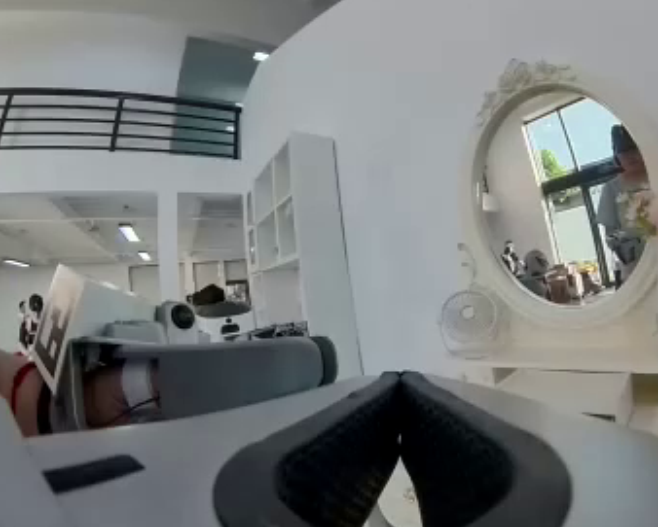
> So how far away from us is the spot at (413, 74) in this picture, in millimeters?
Roughly 993 mm.
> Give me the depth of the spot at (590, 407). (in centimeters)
33 cm or so.
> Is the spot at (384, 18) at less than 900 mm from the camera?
no
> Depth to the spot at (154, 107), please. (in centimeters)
It's about 341 cm away.
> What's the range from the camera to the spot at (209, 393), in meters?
About 0.11 m from the camera.
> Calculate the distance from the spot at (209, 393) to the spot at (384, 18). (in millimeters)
Around 1619 mm, point to point.
